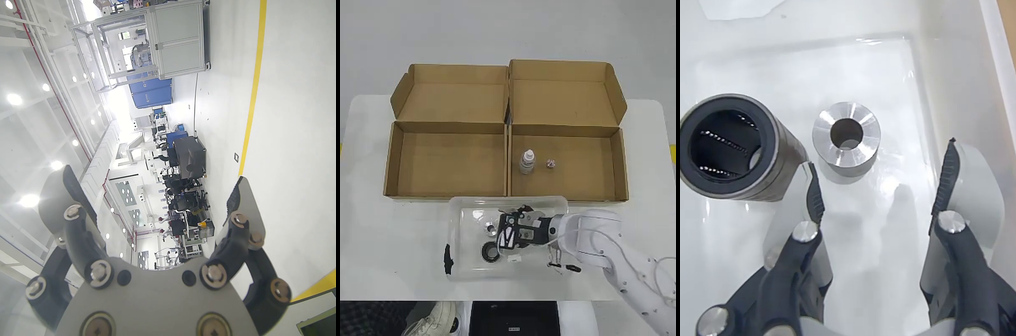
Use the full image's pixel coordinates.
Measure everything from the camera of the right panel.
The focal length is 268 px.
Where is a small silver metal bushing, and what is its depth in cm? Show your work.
Location: (846, 139)
Opposite edges: (822, 111), (873, 162)
Size in pixels = √((873 − 822)² + (162 − 111)²) = 72 px
Real size ≈ 4.1 cm
Depth = focal length × real size ÷ size in pixels = 268 × 4.1 ÷ 72 = 15.3 cm
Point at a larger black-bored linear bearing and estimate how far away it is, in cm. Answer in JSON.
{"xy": [728, 155], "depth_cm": 14.9}
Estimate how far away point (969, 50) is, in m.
0.134
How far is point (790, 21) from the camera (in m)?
0.183
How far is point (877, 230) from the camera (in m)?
0.193
